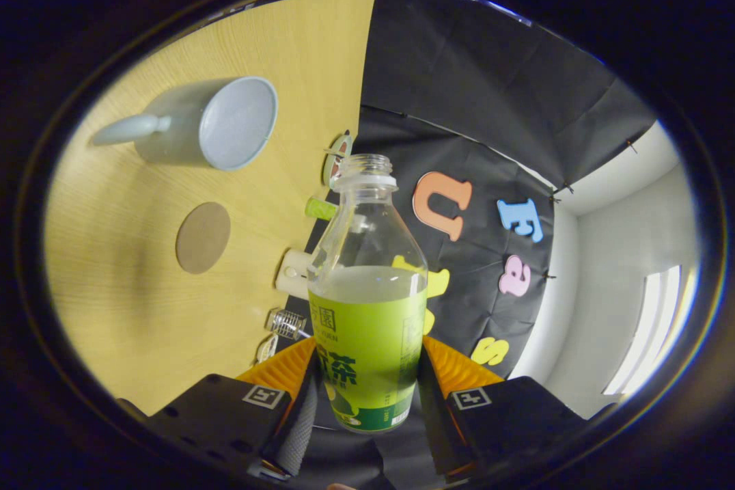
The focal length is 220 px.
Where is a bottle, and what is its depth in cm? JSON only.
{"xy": [368, 294], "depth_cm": 8.8}
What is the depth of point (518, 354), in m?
0.961
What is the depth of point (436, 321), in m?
0.894
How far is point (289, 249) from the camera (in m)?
0.705
